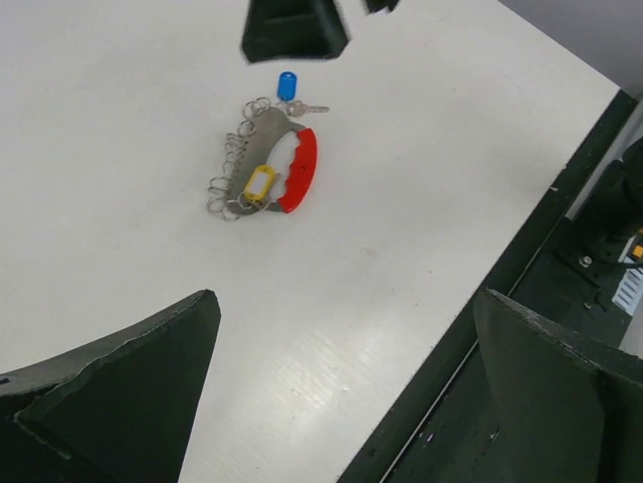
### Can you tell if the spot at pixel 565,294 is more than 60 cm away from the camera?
nope

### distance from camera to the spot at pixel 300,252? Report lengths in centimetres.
around 47.0 cm

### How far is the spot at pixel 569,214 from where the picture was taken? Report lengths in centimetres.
around 52.7 cm

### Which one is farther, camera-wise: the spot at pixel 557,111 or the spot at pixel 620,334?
the spot at pixel 557,111

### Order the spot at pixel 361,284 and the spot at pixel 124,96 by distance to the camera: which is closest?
the spot at pixel 361,284

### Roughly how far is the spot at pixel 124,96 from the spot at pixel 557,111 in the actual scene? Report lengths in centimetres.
around 57.3 cm

